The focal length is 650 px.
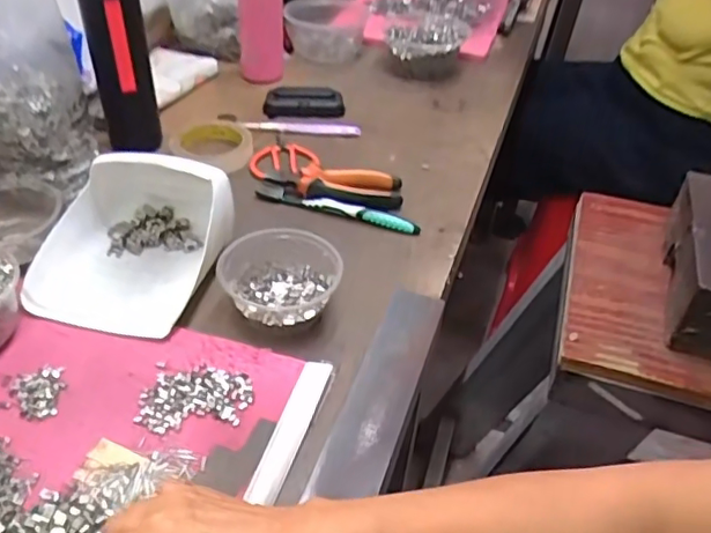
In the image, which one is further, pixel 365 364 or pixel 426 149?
pixel 426 149

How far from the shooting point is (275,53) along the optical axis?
3.285 ft

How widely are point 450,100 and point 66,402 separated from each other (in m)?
0.676

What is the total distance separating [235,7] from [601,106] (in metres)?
0.744

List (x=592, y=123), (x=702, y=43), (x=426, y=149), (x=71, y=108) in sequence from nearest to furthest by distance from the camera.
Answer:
(x=71, y=108) < (x=426, y=149) < (x=702, y=43) < (x=592, y=123)

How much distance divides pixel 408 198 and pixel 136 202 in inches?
11.65

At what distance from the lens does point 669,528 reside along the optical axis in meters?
0.352

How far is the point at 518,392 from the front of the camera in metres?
1.109

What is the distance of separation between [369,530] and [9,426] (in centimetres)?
28.7

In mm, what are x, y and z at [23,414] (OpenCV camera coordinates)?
(-250, 112, 472)

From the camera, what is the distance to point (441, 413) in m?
1.214

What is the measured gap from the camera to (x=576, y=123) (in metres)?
1.319

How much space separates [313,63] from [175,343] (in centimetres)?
63.8

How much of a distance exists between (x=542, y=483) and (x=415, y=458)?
93.9 centimetres

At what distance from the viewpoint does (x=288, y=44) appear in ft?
3.381

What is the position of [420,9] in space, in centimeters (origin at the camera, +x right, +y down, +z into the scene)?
(10.8, -43.4, 111.7)

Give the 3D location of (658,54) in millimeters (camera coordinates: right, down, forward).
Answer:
(516, -361, 1148)

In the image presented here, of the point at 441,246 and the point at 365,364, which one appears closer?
the point at 365,364

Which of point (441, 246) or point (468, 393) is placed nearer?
point (441, 246)

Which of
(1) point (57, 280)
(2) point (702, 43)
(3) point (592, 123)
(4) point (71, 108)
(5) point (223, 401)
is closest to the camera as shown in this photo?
(5) point (223, 401)

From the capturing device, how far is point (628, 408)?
0.628 metres

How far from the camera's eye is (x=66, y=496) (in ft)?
1.389

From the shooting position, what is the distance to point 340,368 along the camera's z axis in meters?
0.547
